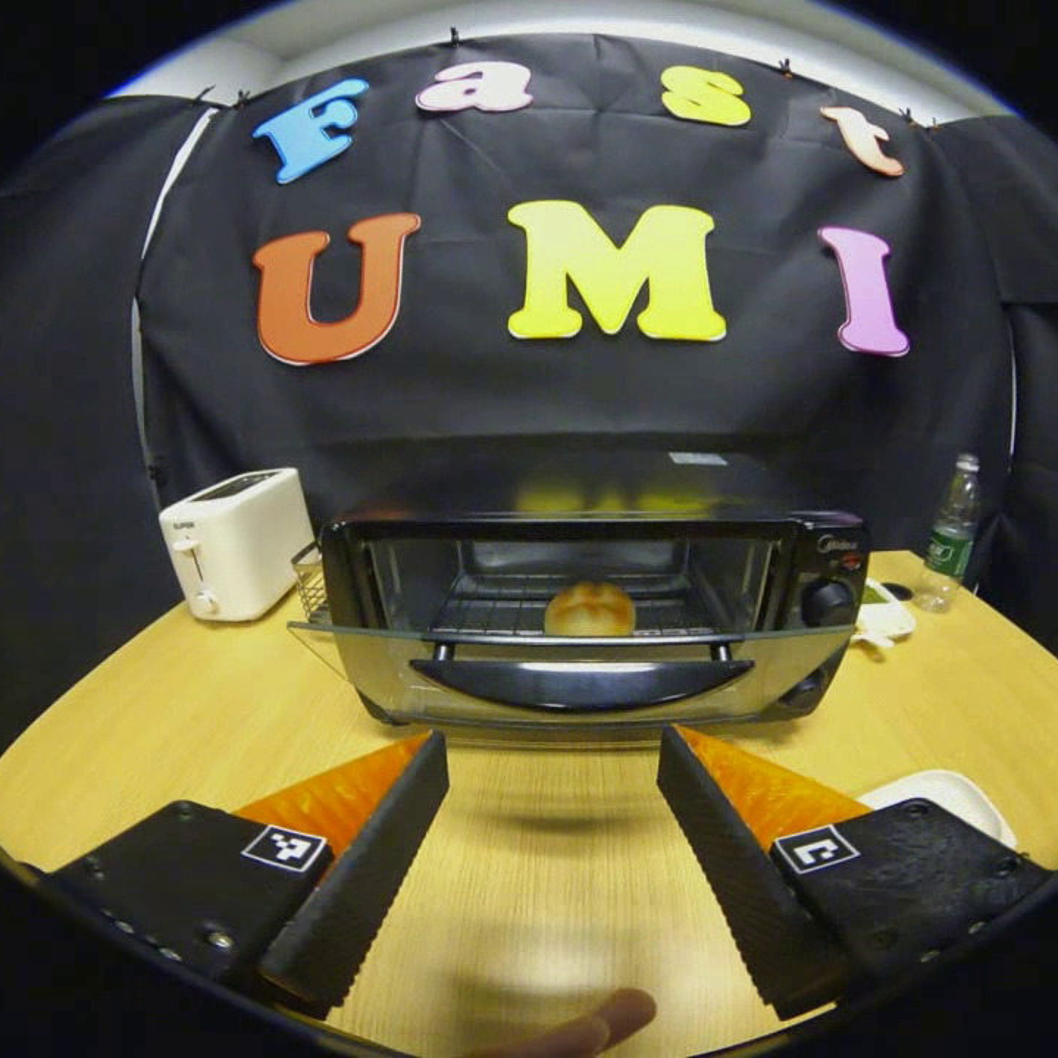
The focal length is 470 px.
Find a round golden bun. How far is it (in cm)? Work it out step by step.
Location: (589, 607)
Endpoints: (547, 609), (634, 609)
Size in the image = 634 − 547 = 87 px
Actual size ≈ 6.2 cm
Depth = focal length × actual size ÷ size in the image = 470 × 6.2 ÷ 87 = 33.5 cm
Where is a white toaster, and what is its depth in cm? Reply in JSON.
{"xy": [234, 541], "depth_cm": 39.8}
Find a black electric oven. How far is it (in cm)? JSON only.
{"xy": [822, 560], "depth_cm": 22.6}
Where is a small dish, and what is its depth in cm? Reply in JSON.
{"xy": [880, 617], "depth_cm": 39.6}
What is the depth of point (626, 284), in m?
0.58
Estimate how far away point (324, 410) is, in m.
0.62
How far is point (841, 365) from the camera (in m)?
0.60
